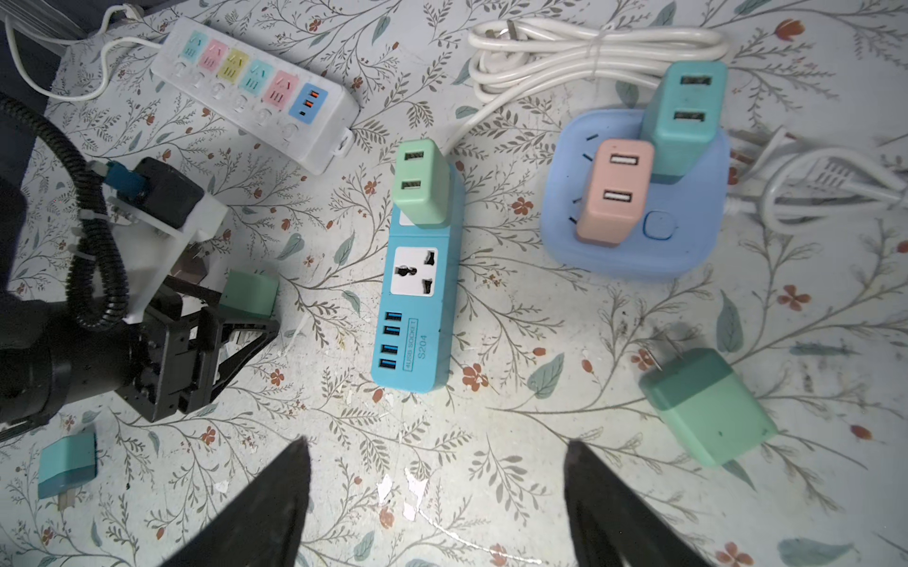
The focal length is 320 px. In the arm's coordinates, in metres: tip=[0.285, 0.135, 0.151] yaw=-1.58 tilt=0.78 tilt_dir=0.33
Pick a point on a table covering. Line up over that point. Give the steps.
Table covering: pixel (492, 442)
Spot straight below the gripper: (496, 404)
Offset right in the image ≈ -0.004 m
Offset up in the image ≈ -0.024 m
Image right, in the arm's axes = (cos(yaw), sin(yaw)) = (cos(-1.58), sin(-1.58)) = (-0.009, -1.000)
Image up, in the arm's axes = (-sin(yaw), cos(yaw)) = (1.000, -0.009)
Move = offset right × image right + offset up × image up = -0.004 × (-0.009, -1.000) + (-0.024) × (1.000, -0.009) = (-0.024, 0.004) m
New position = tip + move = (0.285, 0.135) + (-0.024, 0.004) = (0.261, 0.139) m
Distance to move = √((-0.024)² + 0.004²) = 0.024 m
Lined up before the move (within 0.02 m)? 0.024 ≥ 0.02, so no
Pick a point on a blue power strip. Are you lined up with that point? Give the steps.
Blue power strip: pixel (423, 343)
Spot straight below the gripper: (496, 404)
Offset right in the image ≈ -0.044 m
Offset up in the image ≈ 0.039 m
Image right, in the arm's axes = (cos(yaw), sin(yaw)) = (cos(-1.58), sin(-1.58)) = (-0.009, -1.000)
Image up, in the arm's axes = (-sin(yaw), cos(yaw)) = (1.000, -0.009)
Move = offset right × image right + offset up × image up = -0.044 × (-0.009, -1.000) + 0.039 × (1.000, -0.009) = (0.039, 0.044) m
New position = tip + move = (0.285, 0.135) + (0.039, 0.044) = (0.324, 0.179) m
Distance to move = √(0.039² + 0.044²) = 0.059 m
Lined up (within 0.02 m)? 0.059 ≥ 0.02, so no
